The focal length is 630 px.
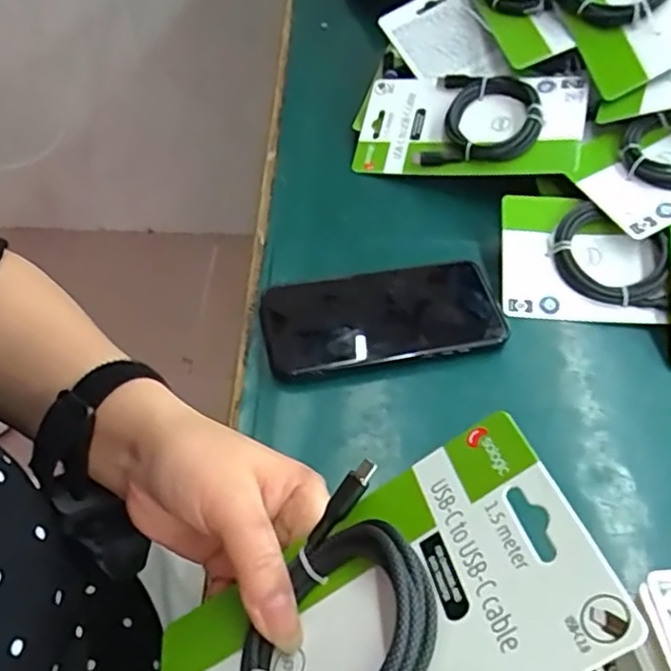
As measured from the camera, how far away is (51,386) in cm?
33.9

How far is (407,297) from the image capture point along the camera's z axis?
42.8 cm

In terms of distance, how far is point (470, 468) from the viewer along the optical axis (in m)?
0.23

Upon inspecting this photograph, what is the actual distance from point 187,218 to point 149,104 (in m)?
0.26

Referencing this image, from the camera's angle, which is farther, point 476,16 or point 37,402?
point 476,16

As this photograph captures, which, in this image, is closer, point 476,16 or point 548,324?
point 548,324

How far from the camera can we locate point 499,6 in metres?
0.57

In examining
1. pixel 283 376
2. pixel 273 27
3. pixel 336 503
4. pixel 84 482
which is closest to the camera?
pixel 336 503

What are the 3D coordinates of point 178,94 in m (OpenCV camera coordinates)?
(-0.334, -0.511, 1.392)

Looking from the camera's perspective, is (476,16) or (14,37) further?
(14,37)

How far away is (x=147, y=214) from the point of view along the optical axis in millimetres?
1561

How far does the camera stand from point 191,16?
4.211ft

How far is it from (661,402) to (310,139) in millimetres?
379

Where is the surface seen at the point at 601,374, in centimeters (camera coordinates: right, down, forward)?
(17.4, 2.6, 40.5)

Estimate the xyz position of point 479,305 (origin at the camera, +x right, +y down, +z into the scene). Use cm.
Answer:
(9.9, -2.0, 43.0)

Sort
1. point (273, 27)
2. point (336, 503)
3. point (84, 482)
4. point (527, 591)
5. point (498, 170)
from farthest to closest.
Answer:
point (273, 27)
point (498, 170)
point (84, 482)
point (336, 503)
point (527, 591)

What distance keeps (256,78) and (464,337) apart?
40.76 inches

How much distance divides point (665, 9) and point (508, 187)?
0.580ft

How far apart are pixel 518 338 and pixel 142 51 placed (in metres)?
1.07

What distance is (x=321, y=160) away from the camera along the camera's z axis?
1.852 ft

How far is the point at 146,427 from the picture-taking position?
0.27 metres

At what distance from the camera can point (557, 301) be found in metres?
0.44

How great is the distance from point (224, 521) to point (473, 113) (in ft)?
1.34
